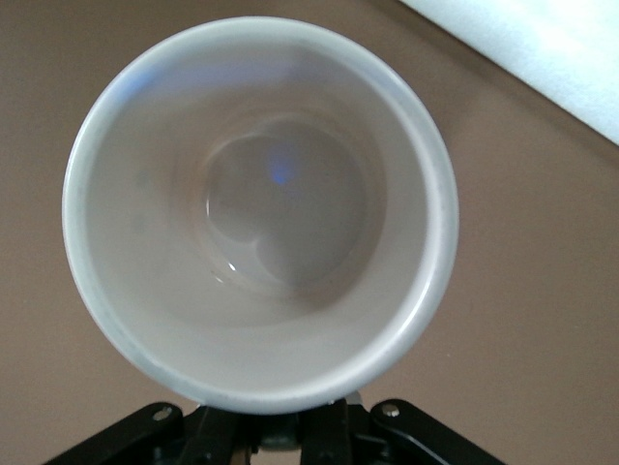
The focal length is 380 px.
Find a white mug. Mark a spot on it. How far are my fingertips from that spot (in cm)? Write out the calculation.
Where the fingertips would meet: pixel (287, 370), depth ≈ 16.4 cm
White mug: pixel (261, 201), depth ≈ 17.4 cm
Ahead = object depth - fingertip depth = 17.4 - 16.4 = 1.0 cm
Right of the fingertips ≈ -1.2 cm
Down from the fingertips ≈ -7.5 cm
Distance = sqrt(ahead^2 + right^2 + down^2) = sqrt(1.0^2 + (-1.2)^2 + (-7.5)^2) = 7.7 cm
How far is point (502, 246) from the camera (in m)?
0.180
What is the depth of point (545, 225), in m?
0.178
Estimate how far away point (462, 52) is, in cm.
16.8
